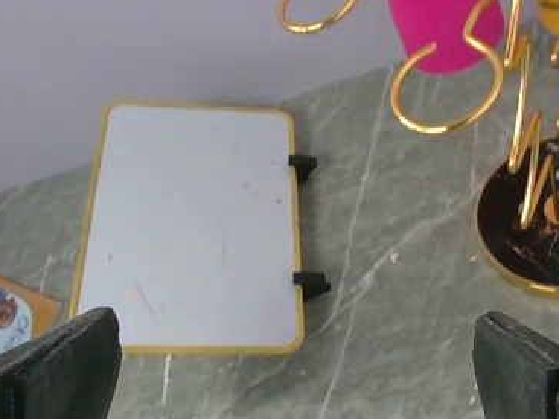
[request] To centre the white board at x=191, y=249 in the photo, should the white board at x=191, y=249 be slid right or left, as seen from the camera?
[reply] right
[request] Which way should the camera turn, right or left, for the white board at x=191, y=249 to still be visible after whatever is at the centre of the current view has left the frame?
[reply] left
